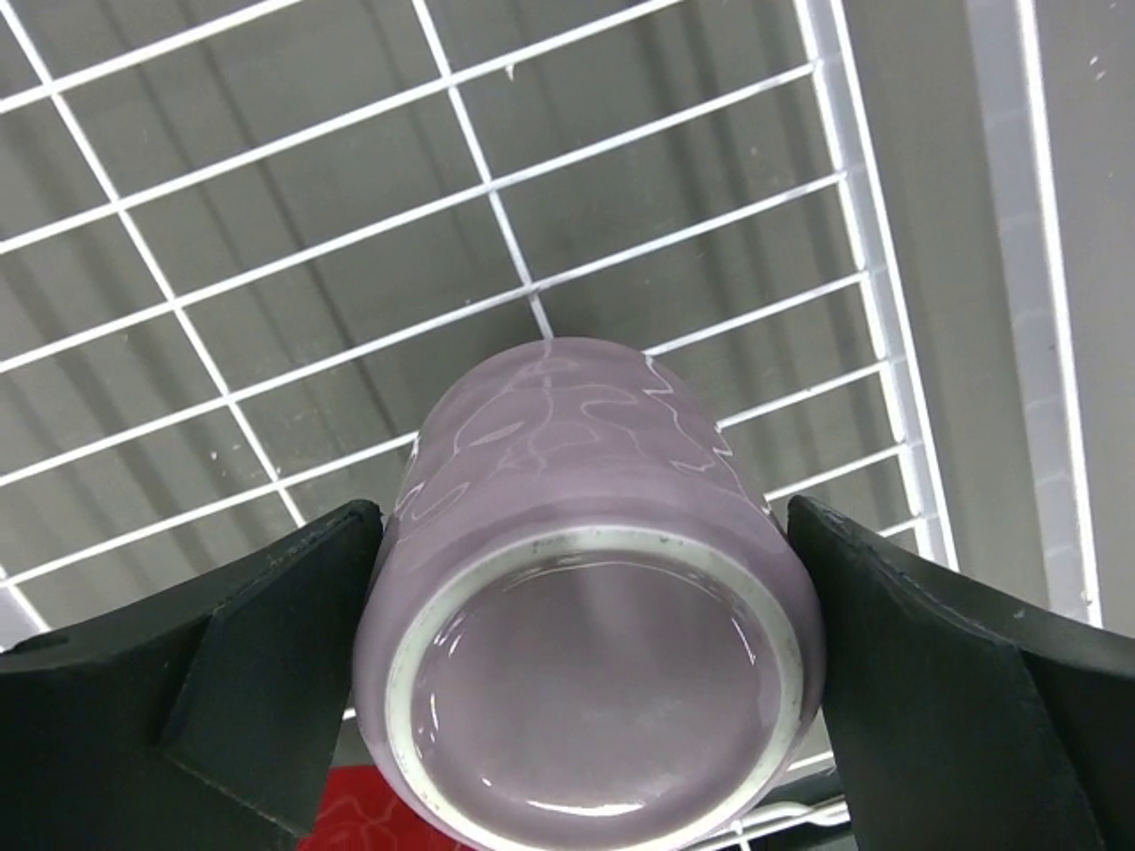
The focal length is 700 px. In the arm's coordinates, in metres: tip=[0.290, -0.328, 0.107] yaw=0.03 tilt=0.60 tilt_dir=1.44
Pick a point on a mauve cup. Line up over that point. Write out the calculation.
Mauve cup: pixel (589, 646)
Going straight down, the gripper lands at: (581, 515)
Offset right in the picture ~ -0.003 m
Offset up in the picture ~ -0.005 m
Picture right, in the arm's axes = (cos(yaw), sin(yaw)) = (cos(0.03), sin(0.03)) = (1.000, 0.030)
Picture up, in the arm's axes = (-sin(yaw), cos(yaw)) = (-0.030, 1.000)
Move = offset right * picture right + offset up * picture up = -0.003 * (1.000, 0.030) + (-0.005) * (-0.030, 1.000) = (-0.003, -0.005) m
New position = tip + move = (0.290, -0.328) + (-0.003, -0.005) = (0.287, -0.333) m
Length of the move = sqrt((-0.003)**2 + (-0.005)**2) = 0.006 m
Lined up before the move (within 0.02 m)? 0.006 < 0.02, so yes
